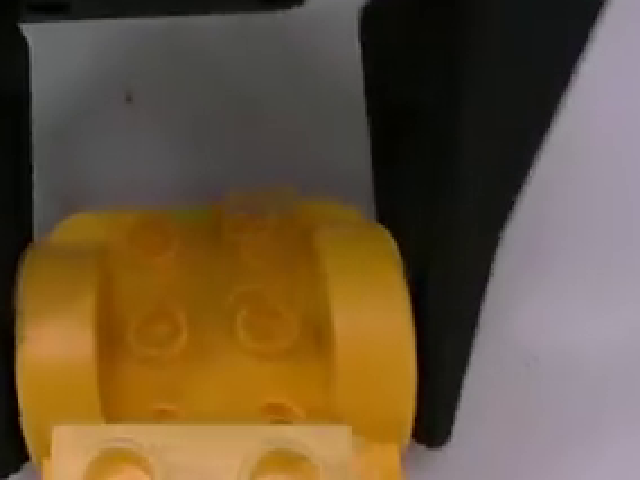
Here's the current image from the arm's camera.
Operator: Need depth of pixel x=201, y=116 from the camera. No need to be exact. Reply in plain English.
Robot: The camera is 18 centimetres from pixel x=201, y=116.
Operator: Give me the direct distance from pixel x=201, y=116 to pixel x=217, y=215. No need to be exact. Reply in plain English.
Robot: Around 5 centimetres.
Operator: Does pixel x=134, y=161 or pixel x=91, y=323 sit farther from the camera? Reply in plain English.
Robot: Farther: pixel x=134, y=161
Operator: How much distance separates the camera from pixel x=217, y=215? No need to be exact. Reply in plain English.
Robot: Close to 13 centimetres.
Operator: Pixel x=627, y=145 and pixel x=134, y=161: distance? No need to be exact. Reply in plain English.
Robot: About 9 centimetres.
